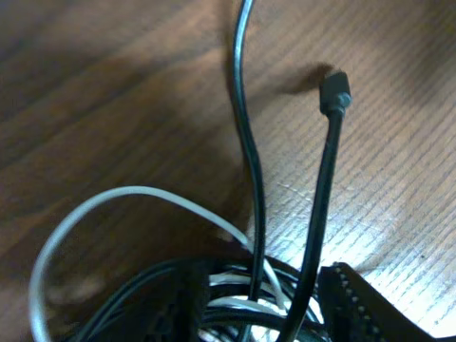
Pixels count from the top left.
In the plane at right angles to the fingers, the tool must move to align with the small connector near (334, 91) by 2.7 centimetres right and 4.8 centimetres up.
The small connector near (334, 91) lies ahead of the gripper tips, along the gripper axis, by 4.6 centimetres.
